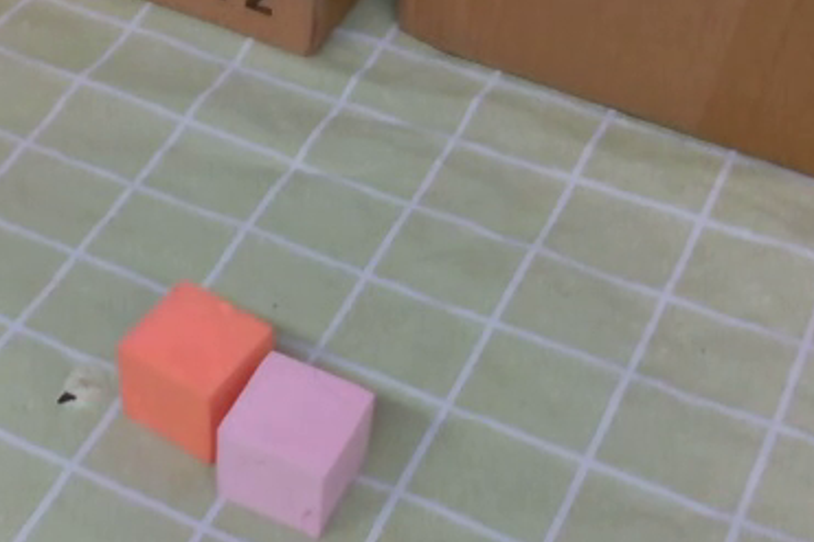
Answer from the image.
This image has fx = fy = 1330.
Does the pink block seen at (292, 439) surpass 0.8 inches in width? Reply YES or NO.
Answer: YES
